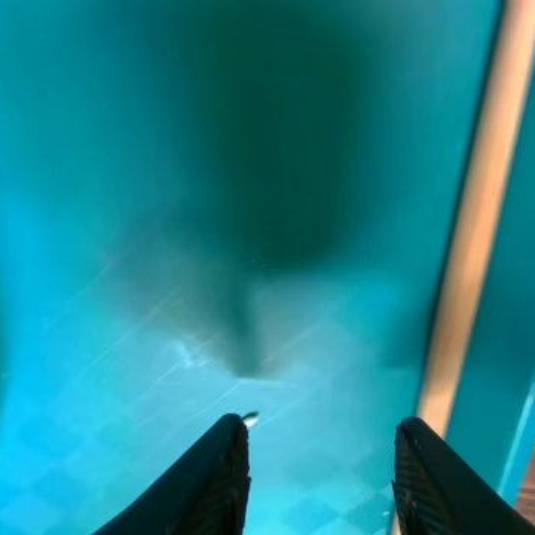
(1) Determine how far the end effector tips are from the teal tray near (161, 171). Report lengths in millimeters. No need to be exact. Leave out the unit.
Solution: 60
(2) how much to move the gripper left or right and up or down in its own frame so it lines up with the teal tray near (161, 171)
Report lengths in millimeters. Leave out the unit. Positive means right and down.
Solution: (-29, -50)
